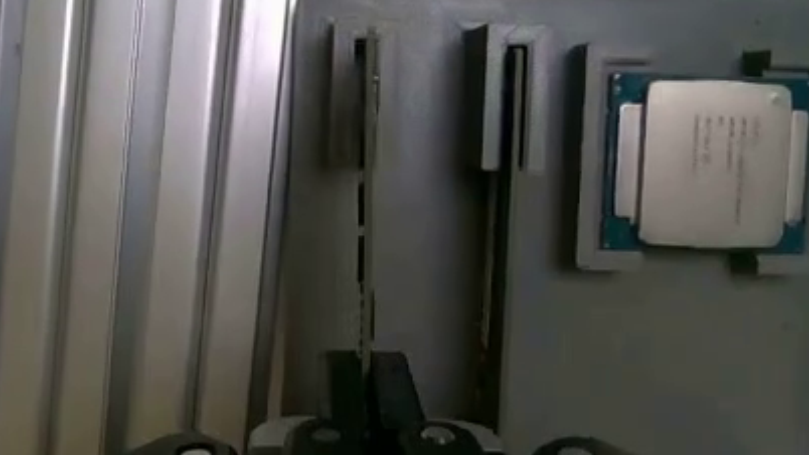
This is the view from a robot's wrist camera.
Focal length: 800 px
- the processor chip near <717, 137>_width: 3.7 cm.
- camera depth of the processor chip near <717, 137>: 19.6 cm.
